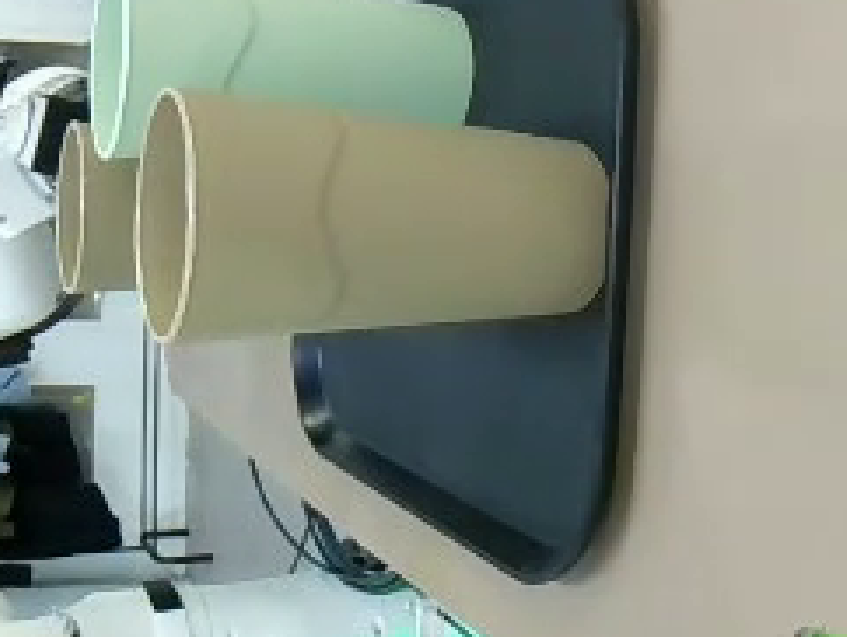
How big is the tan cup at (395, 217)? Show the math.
Physical span ≈ 16.9 cm
Endpoints: (138, 217), (607, 217)
Span in pixels = 607 - 138 = 469 px
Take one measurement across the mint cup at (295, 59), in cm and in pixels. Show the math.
Physical span ≈ 16.8 cm
Endpoints: (92, 59), (470, 59)
Span in pixels = 470 - 92 = 378 px
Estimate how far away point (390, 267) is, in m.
0.41
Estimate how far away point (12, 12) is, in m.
3.99
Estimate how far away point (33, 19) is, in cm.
401.9
